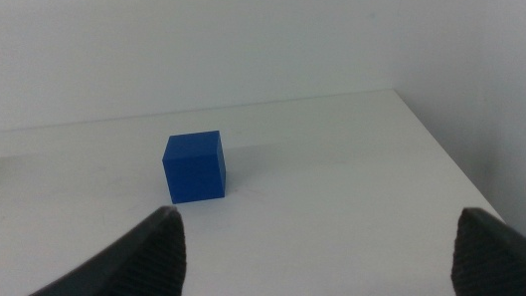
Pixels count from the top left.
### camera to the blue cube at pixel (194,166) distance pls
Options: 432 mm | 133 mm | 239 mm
432 mm

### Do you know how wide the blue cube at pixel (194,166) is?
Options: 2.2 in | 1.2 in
2.2 in

